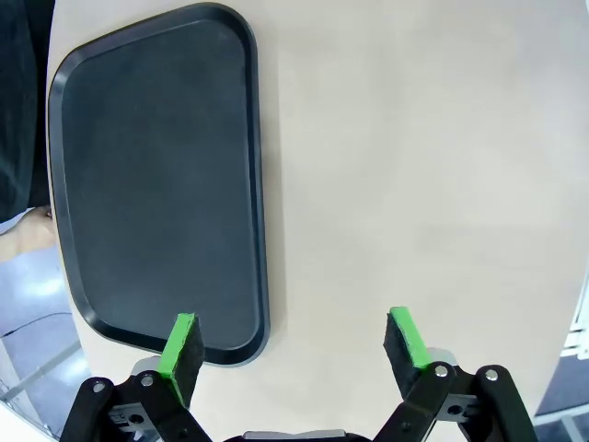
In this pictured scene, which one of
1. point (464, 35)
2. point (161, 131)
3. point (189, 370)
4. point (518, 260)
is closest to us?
point (189, 370)

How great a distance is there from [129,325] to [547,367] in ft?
1.551

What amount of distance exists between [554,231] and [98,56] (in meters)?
0.480

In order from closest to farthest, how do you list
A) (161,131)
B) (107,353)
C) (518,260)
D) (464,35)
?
(464,35) → (518,260) → (161,131) → (107,353)

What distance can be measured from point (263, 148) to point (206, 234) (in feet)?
0.308

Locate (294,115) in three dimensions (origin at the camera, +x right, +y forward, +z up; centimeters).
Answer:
(0.1, 25.7, 9.0)

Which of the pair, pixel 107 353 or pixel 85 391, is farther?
pixel 107 353

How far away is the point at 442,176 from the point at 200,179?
0.204m

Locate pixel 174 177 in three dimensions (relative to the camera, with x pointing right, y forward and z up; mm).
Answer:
(-109, 292, 46)

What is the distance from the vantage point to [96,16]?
10.82 inches

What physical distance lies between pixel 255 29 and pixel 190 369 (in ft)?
0.845

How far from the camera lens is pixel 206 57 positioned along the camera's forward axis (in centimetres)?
25.8

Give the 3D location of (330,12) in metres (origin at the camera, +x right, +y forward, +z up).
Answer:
(0.030, 0.229, 0.174)

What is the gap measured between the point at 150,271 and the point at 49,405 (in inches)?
130.25

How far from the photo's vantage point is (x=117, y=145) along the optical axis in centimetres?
29.9

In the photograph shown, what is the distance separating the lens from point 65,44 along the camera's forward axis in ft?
0.958

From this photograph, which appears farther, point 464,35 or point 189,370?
point 464,35

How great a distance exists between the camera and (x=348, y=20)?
0.748ft

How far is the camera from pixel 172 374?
0.320ft

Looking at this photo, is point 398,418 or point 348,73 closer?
point 398,418

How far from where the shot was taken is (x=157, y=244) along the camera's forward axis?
31.3 cm

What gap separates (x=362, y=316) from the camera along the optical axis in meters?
0.284

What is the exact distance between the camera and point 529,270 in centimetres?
23.9
